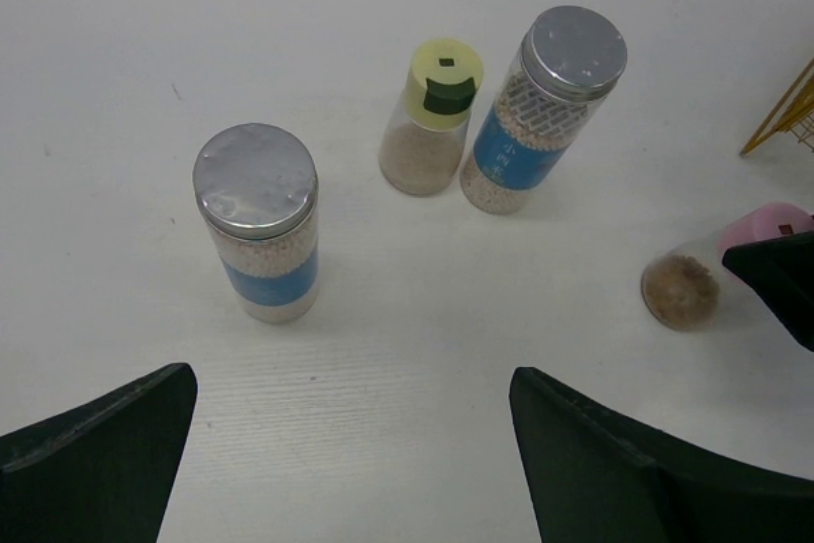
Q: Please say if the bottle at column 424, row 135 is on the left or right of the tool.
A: right
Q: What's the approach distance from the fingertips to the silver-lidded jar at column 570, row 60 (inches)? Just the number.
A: 8.2
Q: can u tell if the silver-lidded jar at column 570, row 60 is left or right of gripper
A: right
